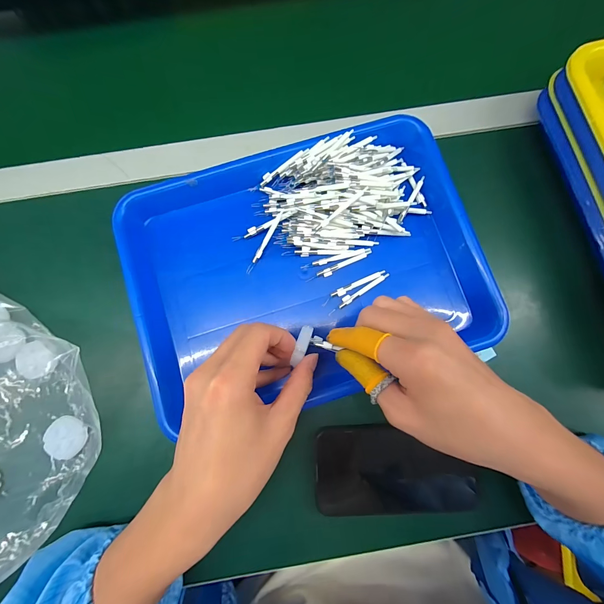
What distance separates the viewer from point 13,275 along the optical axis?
0.948 feet

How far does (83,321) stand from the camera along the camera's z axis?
28.9 centimetres

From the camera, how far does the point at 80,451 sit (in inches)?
10.61

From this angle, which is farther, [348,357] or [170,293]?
[170,293]

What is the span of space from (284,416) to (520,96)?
0.432 m

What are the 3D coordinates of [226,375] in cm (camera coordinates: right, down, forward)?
(-4.6, 4.5, 17.4)

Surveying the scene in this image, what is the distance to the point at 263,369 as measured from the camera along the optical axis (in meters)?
0.247

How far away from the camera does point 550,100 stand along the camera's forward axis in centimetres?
28.8

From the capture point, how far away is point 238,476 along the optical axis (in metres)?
0.180

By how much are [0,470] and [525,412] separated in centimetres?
44.1

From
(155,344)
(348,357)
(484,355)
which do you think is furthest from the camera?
(484,355)

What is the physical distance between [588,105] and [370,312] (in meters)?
0.279

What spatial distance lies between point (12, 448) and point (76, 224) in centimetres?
23.3

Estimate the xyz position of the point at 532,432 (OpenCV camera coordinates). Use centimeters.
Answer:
(14.2, 8.0, 17.7)

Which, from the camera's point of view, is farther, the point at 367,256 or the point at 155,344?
the point at 367,256

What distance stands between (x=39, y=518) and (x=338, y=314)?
0.327 metres

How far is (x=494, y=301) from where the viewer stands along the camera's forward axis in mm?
270

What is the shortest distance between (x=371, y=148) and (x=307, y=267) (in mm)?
134

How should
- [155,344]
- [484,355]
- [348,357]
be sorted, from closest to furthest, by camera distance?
1. [348,357]
2. [155,344]
3. [484,355]

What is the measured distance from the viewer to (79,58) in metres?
0.486

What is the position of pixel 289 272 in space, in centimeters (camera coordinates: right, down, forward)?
(-1.3, -3.0, 29.1)

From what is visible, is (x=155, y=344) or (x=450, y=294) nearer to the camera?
(x=155, y=344)

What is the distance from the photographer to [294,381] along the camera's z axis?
0.218 meters
